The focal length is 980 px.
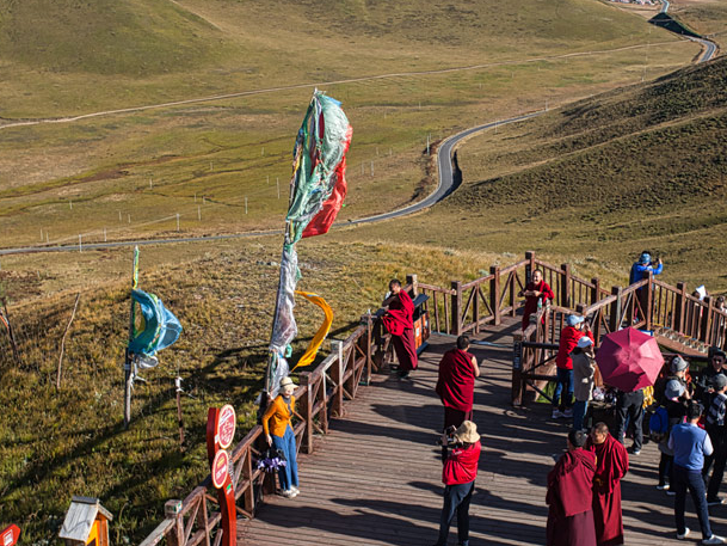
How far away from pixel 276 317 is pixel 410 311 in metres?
3.28

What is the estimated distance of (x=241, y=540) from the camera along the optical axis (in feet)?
37.2

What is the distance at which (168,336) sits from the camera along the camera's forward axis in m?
15.0

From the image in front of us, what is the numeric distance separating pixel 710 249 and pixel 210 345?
29.2m

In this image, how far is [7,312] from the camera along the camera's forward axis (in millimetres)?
27587

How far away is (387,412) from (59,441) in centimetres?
611

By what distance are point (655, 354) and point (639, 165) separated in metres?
48.3

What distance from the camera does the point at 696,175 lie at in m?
55.1

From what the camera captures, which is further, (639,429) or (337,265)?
(337,265)

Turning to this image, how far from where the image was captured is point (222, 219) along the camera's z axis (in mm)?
63277

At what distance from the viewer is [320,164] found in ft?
45.6

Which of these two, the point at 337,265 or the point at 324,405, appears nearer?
the point at 324,405

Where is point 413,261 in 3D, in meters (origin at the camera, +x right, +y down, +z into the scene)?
(1.41, -0.33, 27.47)

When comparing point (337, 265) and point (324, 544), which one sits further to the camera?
point (337, 265)

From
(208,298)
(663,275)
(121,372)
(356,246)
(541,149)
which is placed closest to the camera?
(121,372)

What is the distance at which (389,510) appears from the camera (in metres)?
11.9

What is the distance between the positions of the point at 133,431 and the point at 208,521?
641 cm

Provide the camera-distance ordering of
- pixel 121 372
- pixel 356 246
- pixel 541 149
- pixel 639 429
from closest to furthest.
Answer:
pixel 639 429 → pixel 121 372 → pixel 356 246 → pixel 541 149

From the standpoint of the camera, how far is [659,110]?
7032 centimetres

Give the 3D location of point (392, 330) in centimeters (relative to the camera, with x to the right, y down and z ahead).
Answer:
(47, 93, 1583)

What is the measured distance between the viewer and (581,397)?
13143 millimetres

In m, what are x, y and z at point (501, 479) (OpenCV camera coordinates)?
(1.81, 2.69, 12.69)

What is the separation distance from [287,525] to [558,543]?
10.6 ft
